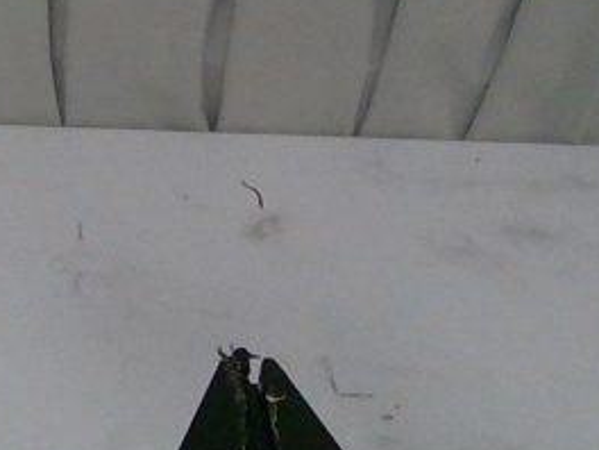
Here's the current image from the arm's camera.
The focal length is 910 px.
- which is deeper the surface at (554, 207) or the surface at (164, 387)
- the surface at (554, 207)
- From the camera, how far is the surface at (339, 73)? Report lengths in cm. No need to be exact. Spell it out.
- sixty-seven centimetres
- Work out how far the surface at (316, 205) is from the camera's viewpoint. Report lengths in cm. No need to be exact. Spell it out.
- sixty-three centimetres
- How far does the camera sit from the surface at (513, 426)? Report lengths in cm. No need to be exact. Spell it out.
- forty-eight centimetres
